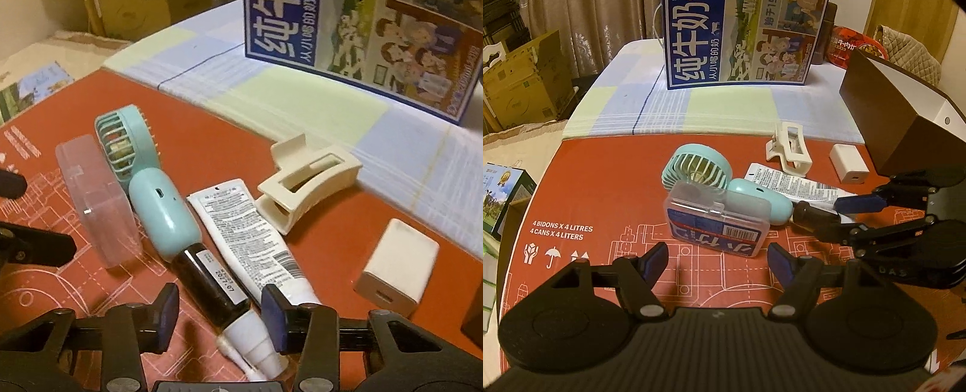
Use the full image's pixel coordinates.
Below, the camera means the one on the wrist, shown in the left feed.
How much distance separates the camera from the dark bottle at pixel 215,286 (cm)?

16.7 centimeters

Which of point 176,127 or point 122,330 is the shorter distance from the camera?

point 122,330

So how far is point 116,9 from the dark bottle at pixel 215,286 (cm)?

128.5 centimeters

Point 243,338 to point 176,127, how far (cm)?

21.3 centimeters

